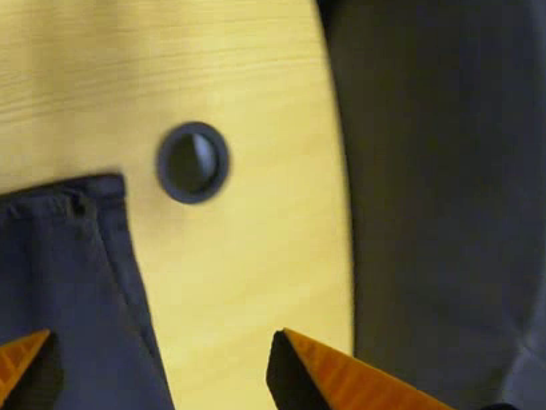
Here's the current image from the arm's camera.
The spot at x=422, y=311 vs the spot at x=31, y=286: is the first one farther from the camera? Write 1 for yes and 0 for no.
1

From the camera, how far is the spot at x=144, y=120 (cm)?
24.5

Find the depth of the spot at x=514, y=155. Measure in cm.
22.7

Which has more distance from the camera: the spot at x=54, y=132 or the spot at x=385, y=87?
spot at x=385, y=87

